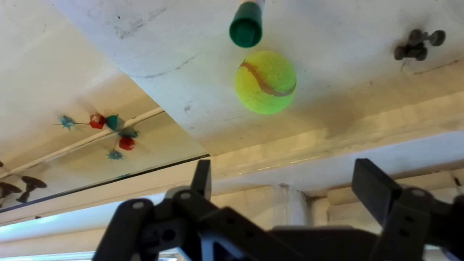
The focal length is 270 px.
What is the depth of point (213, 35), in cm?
26.9
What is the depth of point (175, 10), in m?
0.25
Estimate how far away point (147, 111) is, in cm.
66.7
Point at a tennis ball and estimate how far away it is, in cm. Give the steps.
Location: (265, 75)
Edge pixels: (251, 110), (279, 55)
Span in the image = √((279 - 251)² + (110 - 55)²) = 62 px
Actual span ≈ 5.9 cm
Depth = focal length × actual span / span in the image = 270 × 5.9 / 62 = 25.7 cm
